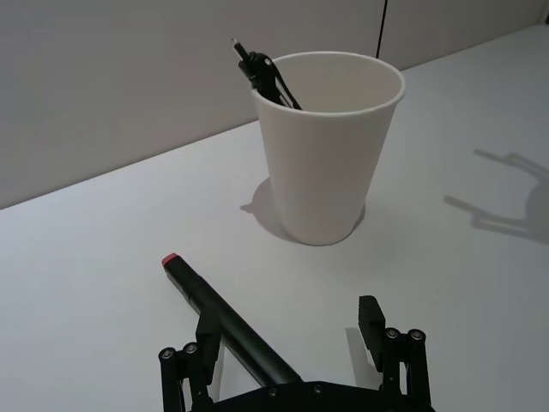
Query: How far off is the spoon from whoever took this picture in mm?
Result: I don't see any spoon in this image.
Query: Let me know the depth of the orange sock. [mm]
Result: No orange sock in view, so I can't say.
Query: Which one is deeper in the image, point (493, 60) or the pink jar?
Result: No pink jar in view, so I can't say.
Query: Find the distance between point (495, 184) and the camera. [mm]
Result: Around 300 mm.
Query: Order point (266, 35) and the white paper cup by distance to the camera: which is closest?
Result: The white paper cup.
